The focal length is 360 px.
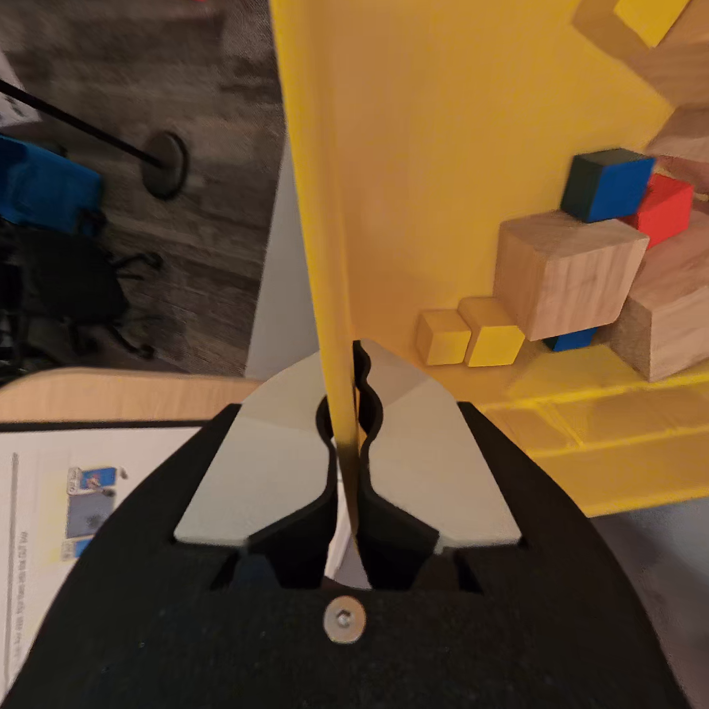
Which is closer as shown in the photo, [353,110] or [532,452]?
[353,110]

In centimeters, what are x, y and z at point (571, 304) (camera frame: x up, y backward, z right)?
(2.0, -15.0, 9.0)

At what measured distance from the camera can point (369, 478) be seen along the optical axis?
0.239ft

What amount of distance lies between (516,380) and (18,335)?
1.557 meters

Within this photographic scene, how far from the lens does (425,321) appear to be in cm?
17.5

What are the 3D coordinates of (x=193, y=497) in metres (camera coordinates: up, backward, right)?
(-0.028, -0.068, -0.032)

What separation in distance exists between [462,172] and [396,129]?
3.2cm

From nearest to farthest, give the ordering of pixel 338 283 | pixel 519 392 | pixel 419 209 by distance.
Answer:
1. pixel 338 283
2. pixel 419 209
3. pixel 519 392

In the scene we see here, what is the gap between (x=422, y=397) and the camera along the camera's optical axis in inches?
3.83

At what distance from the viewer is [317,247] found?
70 millimetres

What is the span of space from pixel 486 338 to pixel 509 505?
11.5cm

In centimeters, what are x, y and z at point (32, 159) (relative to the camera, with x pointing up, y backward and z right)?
(71.0, -133.6, -118.0)

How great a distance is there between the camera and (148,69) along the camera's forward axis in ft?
4.640

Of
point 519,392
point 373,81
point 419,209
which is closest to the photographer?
point 373,81

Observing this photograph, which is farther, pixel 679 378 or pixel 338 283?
pixel 679 378

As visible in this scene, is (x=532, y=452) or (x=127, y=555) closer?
(x=127, y=555)

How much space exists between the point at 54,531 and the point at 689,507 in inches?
18.03

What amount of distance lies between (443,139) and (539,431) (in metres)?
0.132

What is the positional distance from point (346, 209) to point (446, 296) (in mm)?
63

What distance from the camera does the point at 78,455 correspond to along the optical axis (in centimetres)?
18.3

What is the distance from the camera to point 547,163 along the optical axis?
0.149 m

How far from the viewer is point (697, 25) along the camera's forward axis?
113mm

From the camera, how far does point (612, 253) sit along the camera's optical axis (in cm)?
13.6
